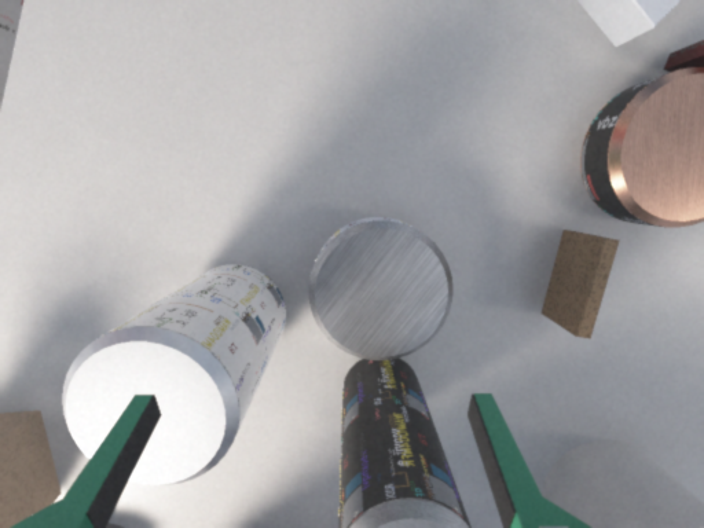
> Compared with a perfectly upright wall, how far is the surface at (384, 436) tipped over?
0 degrees.
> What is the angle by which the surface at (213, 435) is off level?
0 degrees.
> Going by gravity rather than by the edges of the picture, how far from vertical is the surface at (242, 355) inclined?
0 degrees.
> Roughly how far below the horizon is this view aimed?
79 degrees.
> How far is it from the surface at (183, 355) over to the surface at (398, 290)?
5 inches.
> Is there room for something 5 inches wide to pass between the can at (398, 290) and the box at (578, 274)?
No.
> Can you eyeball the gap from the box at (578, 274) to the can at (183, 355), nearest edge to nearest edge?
7 inches.
